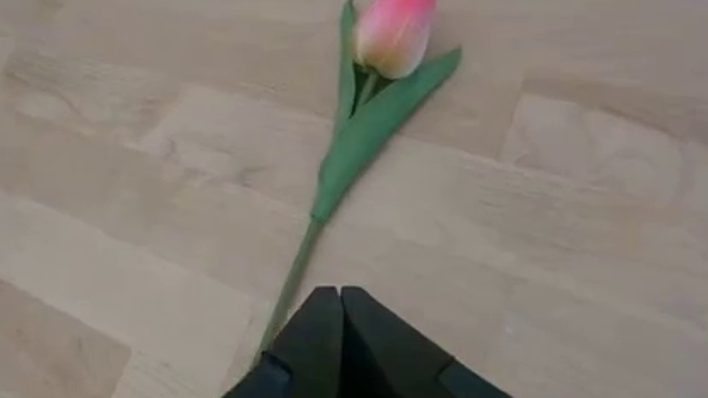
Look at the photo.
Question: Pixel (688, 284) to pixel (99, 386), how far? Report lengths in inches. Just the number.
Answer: 10.0

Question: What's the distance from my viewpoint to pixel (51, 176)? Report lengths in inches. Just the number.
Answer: 11.8

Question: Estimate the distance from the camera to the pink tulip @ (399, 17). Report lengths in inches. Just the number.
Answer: 9.5

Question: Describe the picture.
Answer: A pink and pale yellow tulip with green leaves lies on a light wood surface, with a black gripper at the bottom edge.

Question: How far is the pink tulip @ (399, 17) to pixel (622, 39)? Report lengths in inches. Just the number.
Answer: 3.9

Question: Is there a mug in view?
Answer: No, there is no mug.

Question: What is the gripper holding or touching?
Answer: The gripper's closed black jaws are over the lower part of a green stem, but it isn't clear whether they are touching it.

